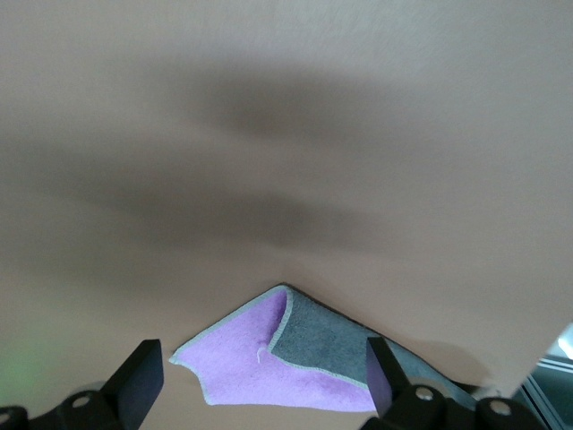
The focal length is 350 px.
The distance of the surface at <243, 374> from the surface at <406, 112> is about 27.8 centimeters.
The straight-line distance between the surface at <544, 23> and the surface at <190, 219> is 26.2 centimeters.
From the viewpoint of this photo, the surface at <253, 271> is 29.3 centimeters away.
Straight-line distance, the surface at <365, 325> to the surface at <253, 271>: 11.3 centimeters.
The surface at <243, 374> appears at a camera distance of 33.9 centimeters.
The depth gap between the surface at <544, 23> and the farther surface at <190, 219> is 7.5 centimeters.
